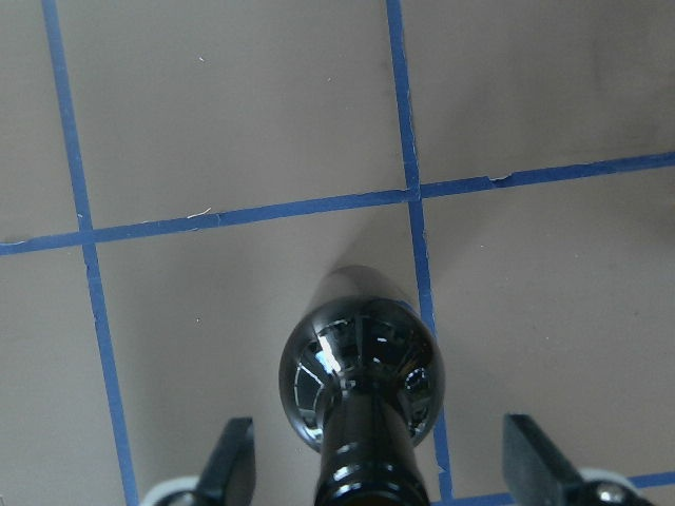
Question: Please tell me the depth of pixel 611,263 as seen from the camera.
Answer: About 35.6 cm.

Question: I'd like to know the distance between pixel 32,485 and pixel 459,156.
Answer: About 41.4 cm.

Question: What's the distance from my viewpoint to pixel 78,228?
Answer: About 35.9 cm.

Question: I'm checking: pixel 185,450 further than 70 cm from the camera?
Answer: Nope.

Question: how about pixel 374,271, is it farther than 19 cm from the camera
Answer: Yep.

